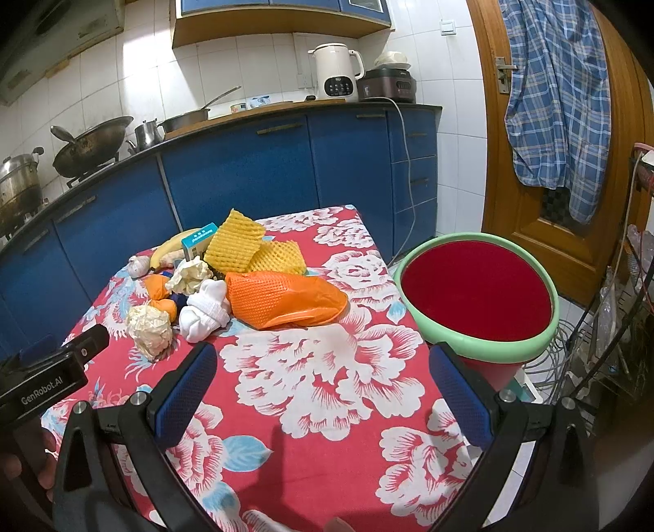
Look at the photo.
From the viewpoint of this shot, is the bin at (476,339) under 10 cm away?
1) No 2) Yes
1
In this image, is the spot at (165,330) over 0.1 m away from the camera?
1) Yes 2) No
1
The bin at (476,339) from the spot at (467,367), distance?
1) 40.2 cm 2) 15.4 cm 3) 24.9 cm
2
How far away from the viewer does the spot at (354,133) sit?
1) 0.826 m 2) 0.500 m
1
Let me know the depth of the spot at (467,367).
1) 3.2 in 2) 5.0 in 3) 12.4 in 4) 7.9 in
1
